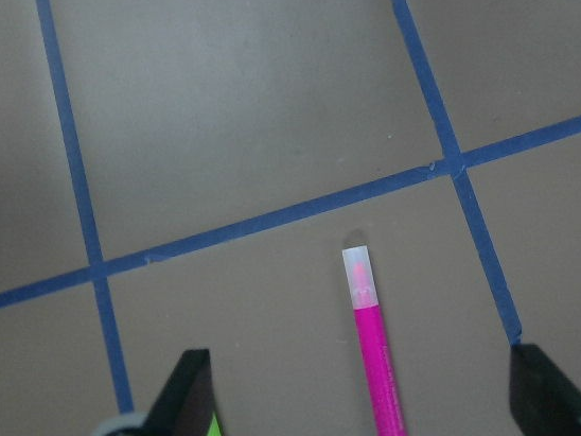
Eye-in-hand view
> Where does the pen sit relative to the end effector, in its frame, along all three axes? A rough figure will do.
Head 26 millimetres to the right, 88 millimetres down and 110 millimetres forward.
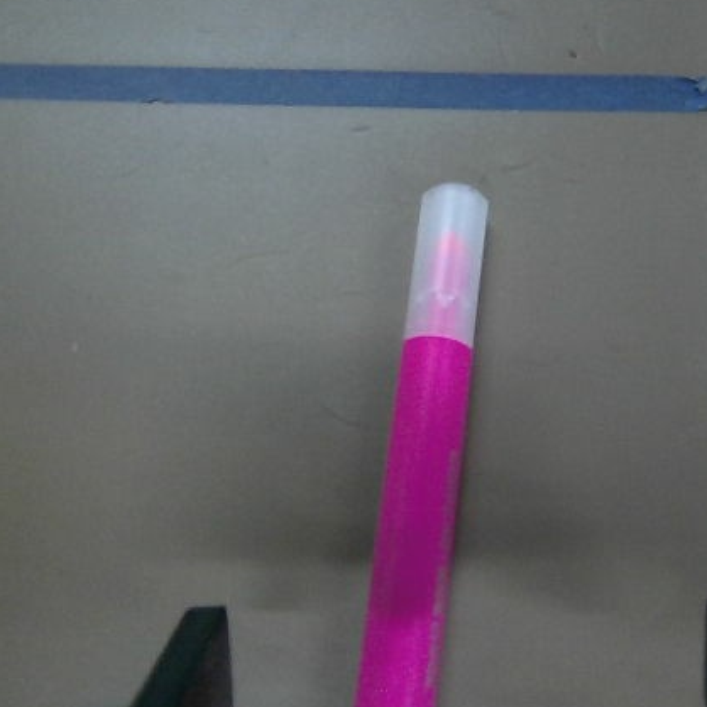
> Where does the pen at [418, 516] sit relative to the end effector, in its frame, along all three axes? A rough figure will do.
Head 9 millimetres to the left, 22 millimetres up and 1 millimetre forward.
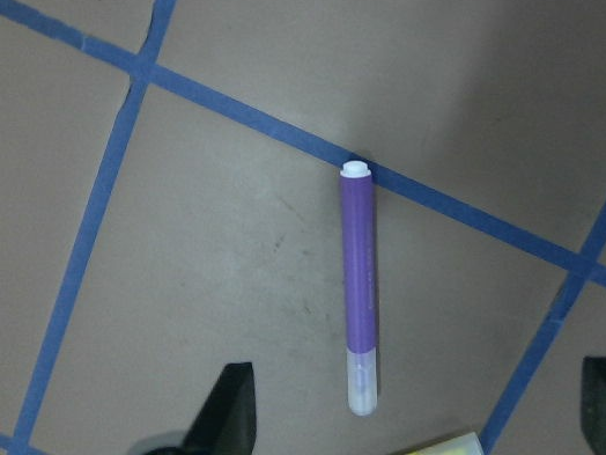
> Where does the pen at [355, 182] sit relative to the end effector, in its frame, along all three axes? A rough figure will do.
Head 22 millimetres to the left, 44 millimetres up and 106 millimetres forward.
